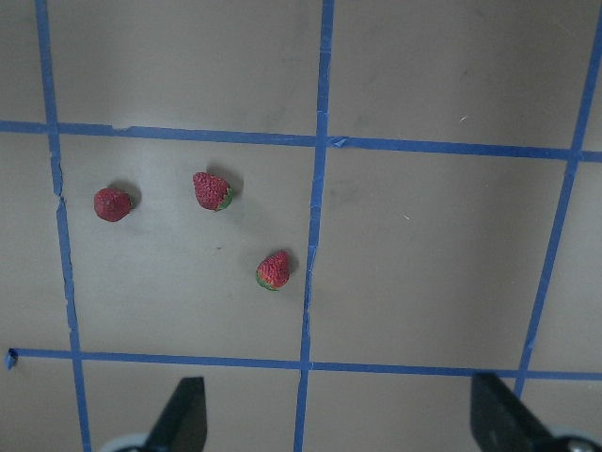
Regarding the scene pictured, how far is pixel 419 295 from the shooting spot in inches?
17.51

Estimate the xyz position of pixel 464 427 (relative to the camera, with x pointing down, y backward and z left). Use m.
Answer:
(0.227, -0.495, -0.184)

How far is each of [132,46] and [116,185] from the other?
0.125 metres

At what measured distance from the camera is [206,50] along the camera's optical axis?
1.228 ft

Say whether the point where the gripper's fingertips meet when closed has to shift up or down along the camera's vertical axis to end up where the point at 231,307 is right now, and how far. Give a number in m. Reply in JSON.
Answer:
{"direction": "down", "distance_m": 0.024}

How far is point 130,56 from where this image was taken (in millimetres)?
375

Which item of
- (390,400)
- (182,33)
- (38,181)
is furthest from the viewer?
(390,400)

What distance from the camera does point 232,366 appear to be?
468 mm

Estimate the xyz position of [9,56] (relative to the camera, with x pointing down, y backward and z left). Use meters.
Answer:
(-0.147, -0.374, 0.252)

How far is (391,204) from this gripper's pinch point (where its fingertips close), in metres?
0.277

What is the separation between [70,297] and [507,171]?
445 millimetres

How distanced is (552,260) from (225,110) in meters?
0.349

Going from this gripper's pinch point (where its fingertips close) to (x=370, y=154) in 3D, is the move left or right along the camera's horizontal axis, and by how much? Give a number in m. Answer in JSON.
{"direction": "right", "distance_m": 0.050}

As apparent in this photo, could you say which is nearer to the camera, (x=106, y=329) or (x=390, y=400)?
(x=106, y=329)

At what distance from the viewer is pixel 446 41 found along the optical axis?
373 millimetres

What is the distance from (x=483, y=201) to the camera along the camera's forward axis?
416 mm

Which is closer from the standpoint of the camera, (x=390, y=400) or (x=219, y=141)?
(x=219, y=141)

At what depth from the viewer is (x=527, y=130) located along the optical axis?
39.6 centimetres

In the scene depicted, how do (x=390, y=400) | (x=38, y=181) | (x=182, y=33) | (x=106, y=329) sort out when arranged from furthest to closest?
(x=390, y=400)
(x=106, y=329)
(x=38, y=181)
(x=182, y=33)

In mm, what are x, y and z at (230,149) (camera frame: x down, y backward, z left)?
(-72, -400, 65)

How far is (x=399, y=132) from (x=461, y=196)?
8.7cm

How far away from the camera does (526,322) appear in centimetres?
45.5

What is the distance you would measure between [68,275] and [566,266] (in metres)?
0.498

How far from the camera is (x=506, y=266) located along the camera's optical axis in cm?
43.6

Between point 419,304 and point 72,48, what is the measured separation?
400 millimetres

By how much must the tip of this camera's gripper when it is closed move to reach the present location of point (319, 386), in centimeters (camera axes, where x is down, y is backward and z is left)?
(11.6, -31.6, -0.6)

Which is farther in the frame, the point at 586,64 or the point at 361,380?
the point at 361,380
